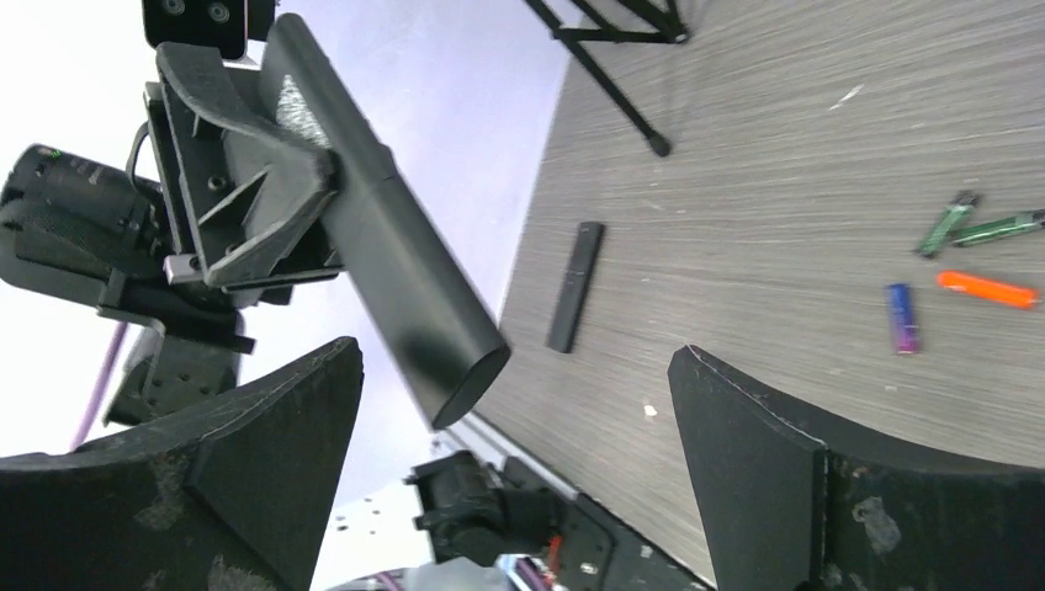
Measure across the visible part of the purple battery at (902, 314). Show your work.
Physical size ~ 4.4 cm
Edges: (898, 283), (908, 354)
Size in pixels = sqrt((908 - 898)**2 + (354 - 283)**2) = 72 px
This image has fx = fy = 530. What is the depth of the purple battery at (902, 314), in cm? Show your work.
Distance from the camera = focal length * physical size / size in pixels = 530 * 4.4 / 72 = 32.4 cm
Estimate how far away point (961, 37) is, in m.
0.334
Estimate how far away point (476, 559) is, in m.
0.469
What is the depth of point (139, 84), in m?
0.577
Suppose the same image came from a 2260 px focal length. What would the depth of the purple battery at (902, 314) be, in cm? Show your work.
Distance from the camera = focal length * physical size / size in pixels = 2260 * 4.4 / 72 = 138.1 cm
